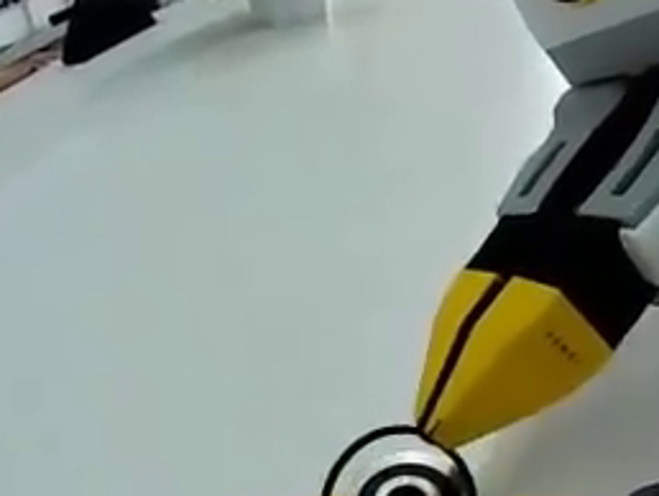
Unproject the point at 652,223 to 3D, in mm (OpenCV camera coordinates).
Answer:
(72, -6, 106)

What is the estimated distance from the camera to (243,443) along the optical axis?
0.20 meters

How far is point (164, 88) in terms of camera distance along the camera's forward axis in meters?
0.61

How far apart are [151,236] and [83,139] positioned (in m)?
0.27

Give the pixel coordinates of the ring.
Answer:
(358, 464)

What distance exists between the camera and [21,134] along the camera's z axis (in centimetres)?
61.5

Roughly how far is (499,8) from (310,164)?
47.5cm

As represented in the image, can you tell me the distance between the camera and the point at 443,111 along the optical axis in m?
0.40

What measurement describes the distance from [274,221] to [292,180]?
0.05m

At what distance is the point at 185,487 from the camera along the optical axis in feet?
0.61

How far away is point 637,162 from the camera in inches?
4.73

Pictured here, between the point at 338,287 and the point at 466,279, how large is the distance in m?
0.11

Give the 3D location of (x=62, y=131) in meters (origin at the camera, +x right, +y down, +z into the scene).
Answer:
(-0.316, -0.132, 0.568)

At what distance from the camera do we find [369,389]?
206mm

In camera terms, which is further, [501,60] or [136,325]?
[501,60]

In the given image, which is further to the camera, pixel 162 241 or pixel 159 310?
pixel 162 241

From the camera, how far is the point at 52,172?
47.5cm

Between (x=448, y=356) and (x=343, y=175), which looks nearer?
(x=448, y=356)
